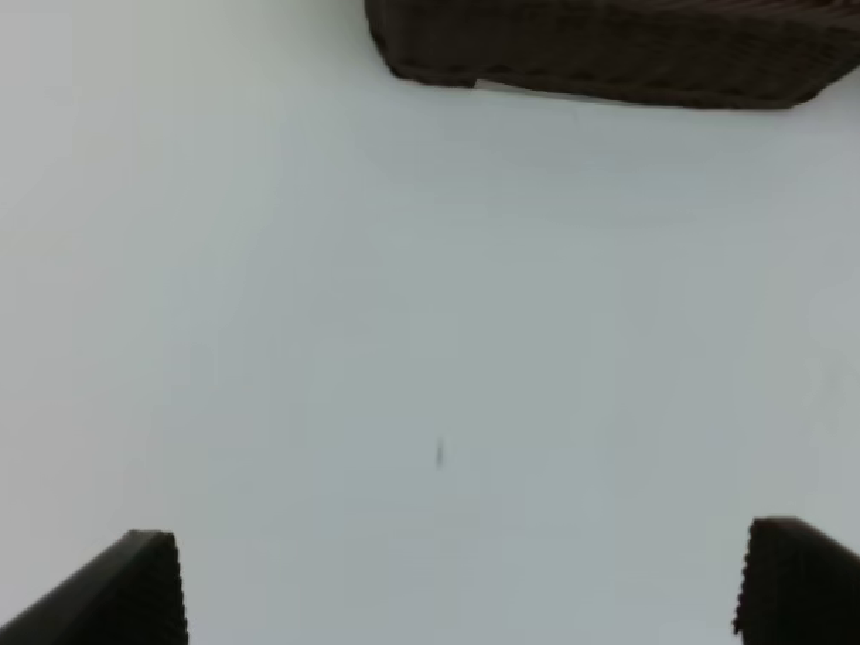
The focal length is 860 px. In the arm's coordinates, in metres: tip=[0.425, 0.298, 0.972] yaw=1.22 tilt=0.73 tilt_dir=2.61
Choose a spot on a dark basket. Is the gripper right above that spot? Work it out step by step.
Dark basket: at (686, 51)
Going straight down, the gripper lands at: (351, 596)
Offset right in the image ≈ 0.149 m
Offset up in the image ≈ 0.245 m
Image right, in the arm's axes = (cos(yaw), sin(yaw)) = (cos(1.22), sin(1.22)) = (0.344, 0.939)
Image up, in the arm's axes = (-sin(yaw), cos(yaw)) = (-0.939, 0.344)
Move = offset right × image right + offset up × image up = 0.149 × (0.344, 0.939) + 0.245 × (-0.939, 0.344) = (-0.179, 0.224) m
New position = tip + move = (0.425, 0.298) + (-0.179, 0.224) = (0.246, 0.522) m
Distance to move = √((-0.179)² + 0.224²) = 0.287 m
Lined up (within 0.02 m)? 0.287 ≥ 0.02, so no
